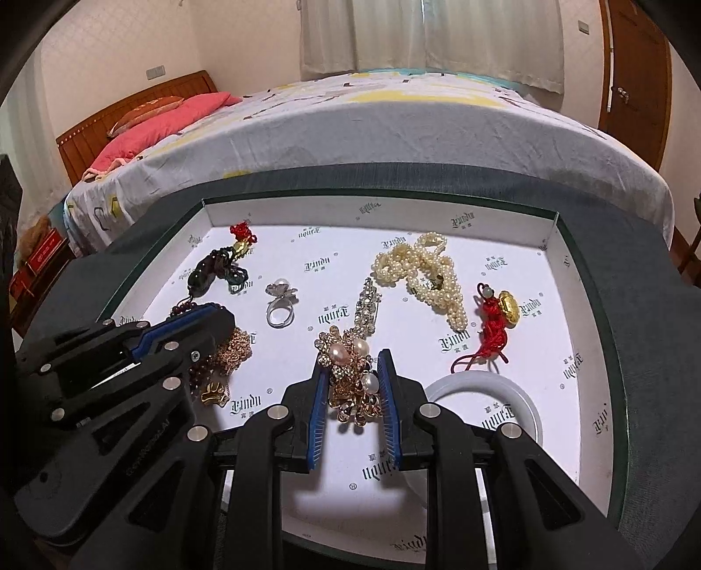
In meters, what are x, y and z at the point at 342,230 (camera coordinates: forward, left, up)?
(0.214, 0.009, 0.051)

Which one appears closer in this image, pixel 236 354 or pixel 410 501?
pixel 410 501

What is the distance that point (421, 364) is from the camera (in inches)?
5.16

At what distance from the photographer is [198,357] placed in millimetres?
106

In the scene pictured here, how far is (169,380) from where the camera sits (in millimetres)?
75

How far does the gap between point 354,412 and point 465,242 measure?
14.5cm

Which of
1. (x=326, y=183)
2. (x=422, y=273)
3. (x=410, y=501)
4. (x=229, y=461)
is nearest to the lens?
(x=229, y=461)

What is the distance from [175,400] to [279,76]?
2.053 m

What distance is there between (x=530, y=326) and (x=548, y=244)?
0.268 feet

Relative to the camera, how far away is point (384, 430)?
11.2 cm

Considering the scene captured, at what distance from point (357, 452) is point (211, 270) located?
16.8 cm

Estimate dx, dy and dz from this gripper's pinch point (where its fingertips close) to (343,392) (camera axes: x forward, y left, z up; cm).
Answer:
(-1.7, 0.6, -0.7)

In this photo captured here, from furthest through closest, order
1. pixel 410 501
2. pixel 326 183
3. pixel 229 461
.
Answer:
pixel 326 183 → pixel 410 501 → pixel 229 461

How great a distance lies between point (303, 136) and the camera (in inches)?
13.97

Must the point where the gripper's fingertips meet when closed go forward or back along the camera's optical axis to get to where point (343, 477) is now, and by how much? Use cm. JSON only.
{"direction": "back", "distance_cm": 3.1}

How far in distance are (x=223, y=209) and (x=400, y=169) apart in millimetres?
217

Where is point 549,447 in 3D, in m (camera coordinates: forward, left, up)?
(0.088, -0.094, -0.074)

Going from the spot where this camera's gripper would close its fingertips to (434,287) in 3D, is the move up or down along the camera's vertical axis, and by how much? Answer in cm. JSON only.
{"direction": "up", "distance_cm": 4.0}

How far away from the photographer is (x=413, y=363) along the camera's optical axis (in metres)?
0.132

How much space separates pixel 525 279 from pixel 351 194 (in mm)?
142

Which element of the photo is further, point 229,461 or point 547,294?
point 547,294

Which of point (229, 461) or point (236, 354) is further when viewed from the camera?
point (236, 354)

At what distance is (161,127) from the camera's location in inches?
31.12

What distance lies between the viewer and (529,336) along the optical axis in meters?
0.130

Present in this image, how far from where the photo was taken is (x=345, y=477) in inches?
3.88

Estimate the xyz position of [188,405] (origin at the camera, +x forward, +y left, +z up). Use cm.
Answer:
(7.6, 5.8, -3.9)

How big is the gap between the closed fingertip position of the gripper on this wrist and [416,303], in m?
0.055
